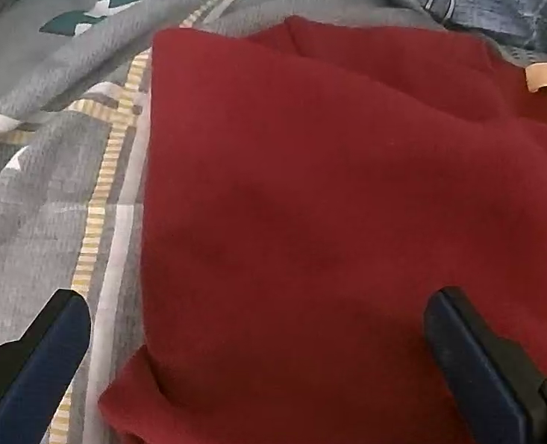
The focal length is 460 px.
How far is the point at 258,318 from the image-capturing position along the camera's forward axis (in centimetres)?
12.2

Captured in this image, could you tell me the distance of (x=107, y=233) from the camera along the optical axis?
15.2 cm

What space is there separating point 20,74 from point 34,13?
0.06 metres

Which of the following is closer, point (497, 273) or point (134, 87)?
point (497, 273)

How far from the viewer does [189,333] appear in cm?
11.9

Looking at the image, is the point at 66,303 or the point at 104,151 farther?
the point at 104,151

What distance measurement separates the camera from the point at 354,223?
135mm

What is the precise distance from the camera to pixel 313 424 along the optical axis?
0.10m

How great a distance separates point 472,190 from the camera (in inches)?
5.33

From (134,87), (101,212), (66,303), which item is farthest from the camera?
(134,87)

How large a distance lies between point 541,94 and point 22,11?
0.31 meters

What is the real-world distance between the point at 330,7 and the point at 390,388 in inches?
7.56

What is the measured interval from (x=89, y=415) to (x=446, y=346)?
9.7cm

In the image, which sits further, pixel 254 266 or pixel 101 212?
pixel 101 212

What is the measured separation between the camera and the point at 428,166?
0.14m

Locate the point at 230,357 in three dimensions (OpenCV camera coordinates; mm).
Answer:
(-11, 35, 116)

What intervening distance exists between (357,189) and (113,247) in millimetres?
82

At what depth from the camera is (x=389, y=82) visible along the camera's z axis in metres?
0.19

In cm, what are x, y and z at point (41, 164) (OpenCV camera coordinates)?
(-8.7, -2.0, 15.8)

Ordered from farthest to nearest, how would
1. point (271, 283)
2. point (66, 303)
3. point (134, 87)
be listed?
point (134, 87) → point (271, 283) → point (66, 303)

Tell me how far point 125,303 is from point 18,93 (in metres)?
0.09

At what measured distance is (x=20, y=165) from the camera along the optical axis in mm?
153

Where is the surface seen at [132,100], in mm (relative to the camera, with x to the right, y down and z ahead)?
(-59, -50, 182)
